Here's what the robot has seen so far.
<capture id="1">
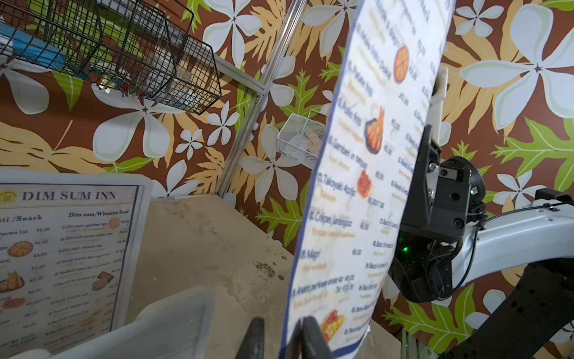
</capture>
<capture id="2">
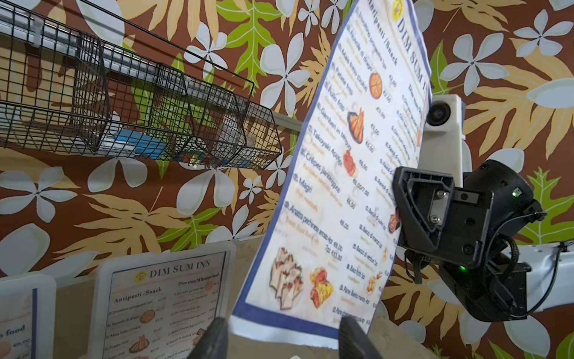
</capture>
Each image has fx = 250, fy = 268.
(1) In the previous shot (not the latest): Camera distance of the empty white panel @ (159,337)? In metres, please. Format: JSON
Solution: {"value_m": 0.174}
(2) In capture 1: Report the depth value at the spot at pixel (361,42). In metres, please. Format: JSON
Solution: {"value_m": 0.084}
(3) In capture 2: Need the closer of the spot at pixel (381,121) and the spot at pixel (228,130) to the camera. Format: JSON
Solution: {"value": "spot at pixel (381,121)"}
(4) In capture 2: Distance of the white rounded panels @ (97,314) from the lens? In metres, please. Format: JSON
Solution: {"value_m": 0.249}
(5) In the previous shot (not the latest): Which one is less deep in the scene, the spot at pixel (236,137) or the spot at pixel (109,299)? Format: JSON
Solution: {"value": "spot at pixel (109,299)"}
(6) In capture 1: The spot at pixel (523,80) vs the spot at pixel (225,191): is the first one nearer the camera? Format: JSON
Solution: {"value": true}
